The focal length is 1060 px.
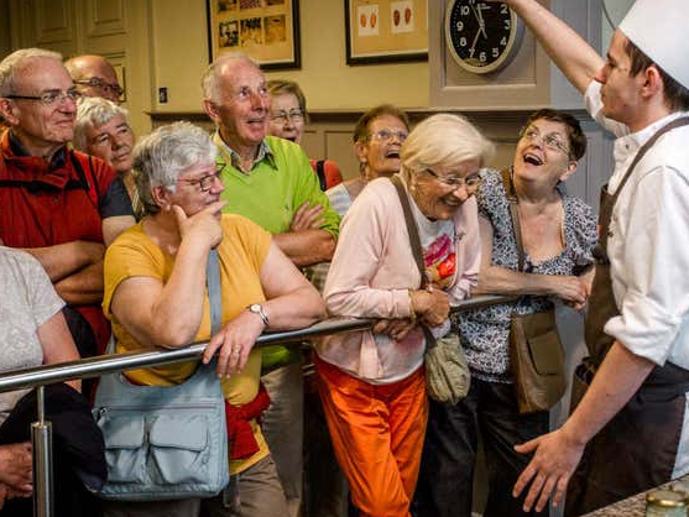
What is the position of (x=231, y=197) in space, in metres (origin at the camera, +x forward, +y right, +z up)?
(3.16, -0.33, 0.18)

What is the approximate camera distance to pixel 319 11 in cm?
567

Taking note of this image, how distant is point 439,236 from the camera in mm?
2760

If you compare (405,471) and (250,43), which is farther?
(250,43)

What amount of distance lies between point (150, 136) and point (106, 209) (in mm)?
480

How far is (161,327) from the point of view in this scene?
7.41 ft

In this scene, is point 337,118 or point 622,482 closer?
point 622,482

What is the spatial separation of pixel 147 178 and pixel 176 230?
0.14m

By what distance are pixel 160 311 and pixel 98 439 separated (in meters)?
0.30

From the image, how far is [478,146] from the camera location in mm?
2628

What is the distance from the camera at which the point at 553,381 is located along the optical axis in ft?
9.90

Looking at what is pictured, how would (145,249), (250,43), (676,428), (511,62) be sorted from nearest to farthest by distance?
1. (676,428)
2. (145,249)
3. (511,62)
4. (250,43)

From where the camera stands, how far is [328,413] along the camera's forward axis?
9.14ft

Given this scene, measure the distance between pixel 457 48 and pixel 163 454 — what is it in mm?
2033

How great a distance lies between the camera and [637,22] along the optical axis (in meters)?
1.92

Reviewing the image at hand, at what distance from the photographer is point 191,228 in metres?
2.36

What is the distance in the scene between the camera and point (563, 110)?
136 inches

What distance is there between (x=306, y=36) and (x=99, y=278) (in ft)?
10.6

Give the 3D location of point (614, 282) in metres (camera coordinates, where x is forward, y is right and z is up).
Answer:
(1.96, 0.50, -0.04)

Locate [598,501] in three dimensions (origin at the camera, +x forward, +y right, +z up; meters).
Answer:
(2.05, 0.49, -0.47)

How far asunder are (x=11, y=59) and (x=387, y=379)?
136 cm

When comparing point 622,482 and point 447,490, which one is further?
point 447,490

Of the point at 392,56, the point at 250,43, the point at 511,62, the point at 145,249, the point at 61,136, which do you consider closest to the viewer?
the point at 145,249
